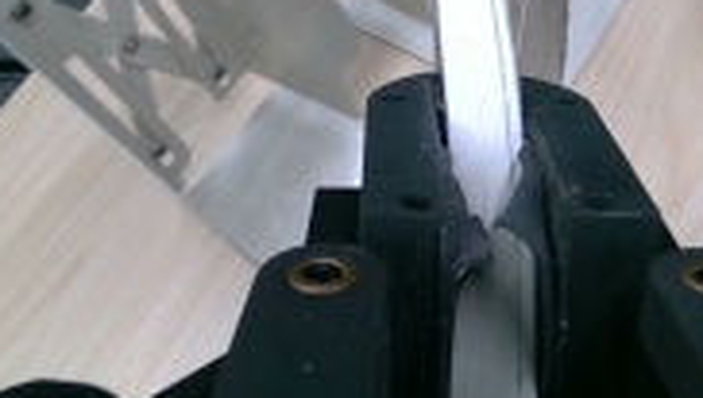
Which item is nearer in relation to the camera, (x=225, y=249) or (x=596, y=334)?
(x=596, y=334)

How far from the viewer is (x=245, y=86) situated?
0.456 meters

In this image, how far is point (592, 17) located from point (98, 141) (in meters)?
0.274

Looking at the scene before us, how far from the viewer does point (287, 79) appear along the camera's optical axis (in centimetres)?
41.2

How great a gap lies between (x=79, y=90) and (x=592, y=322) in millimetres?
305

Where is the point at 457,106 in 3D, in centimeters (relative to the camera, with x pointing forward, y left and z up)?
(9.6, -1.2, 1.1)

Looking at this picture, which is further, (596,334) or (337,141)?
(337,141)

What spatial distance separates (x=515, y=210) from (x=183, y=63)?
1.064ft

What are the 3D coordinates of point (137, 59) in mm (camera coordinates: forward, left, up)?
(371, 94, 62)

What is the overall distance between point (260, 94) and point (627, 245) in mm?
384

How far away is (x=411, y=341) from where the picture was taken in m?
0.083

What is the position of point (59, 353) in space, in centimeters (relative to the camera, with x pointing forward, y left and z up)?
(42.4, 14.0, -7.3)

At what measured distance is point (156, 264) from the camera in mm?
427

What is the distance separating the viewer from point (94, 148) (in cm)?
46.9

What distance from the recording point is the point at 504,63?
9.6 cm

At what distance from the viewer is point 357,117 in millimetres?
426

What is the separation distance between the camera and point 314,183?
41.9cm

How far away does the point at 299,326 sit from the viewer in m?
0.068

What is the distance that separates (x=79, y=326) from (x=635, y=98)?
0.291m
